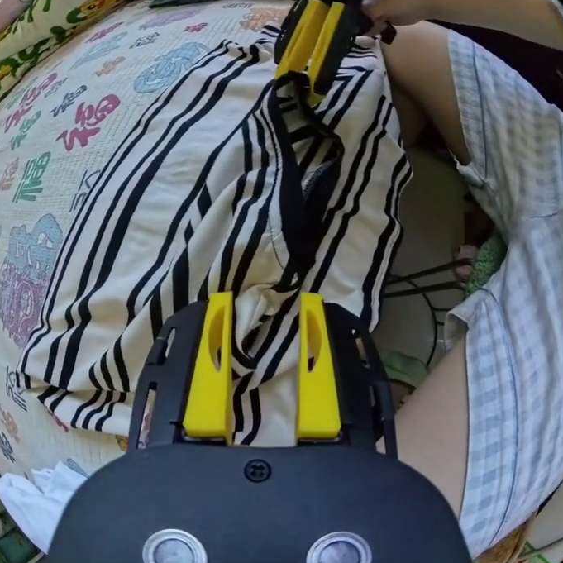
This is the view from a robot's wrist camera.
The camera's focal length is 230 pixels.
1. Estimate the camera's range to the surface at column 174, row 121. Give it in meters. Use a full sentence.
The surface at column 174, row 121 is at a depth of 0.266 meters.
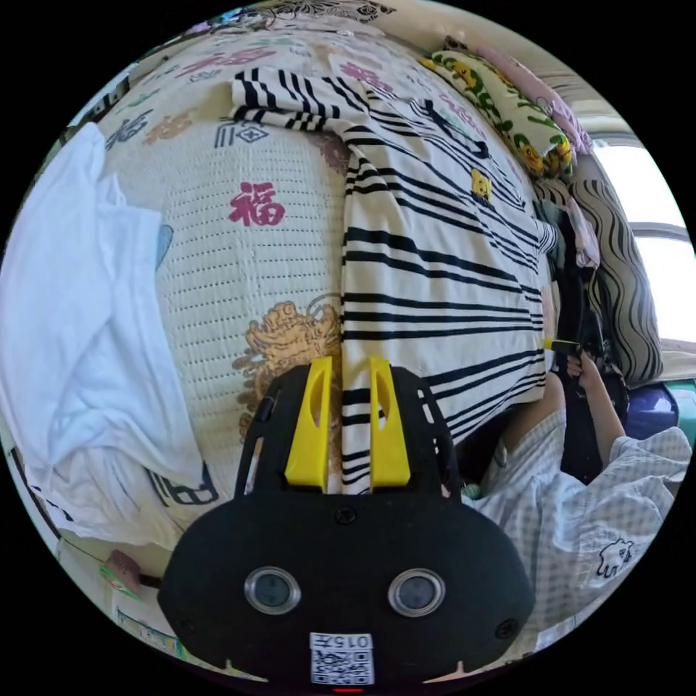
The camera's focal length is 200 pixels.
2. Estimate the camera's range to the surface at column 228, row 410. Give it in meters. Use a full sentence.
The surface at column 228, row 410 is at a depth of 0.153 meters.
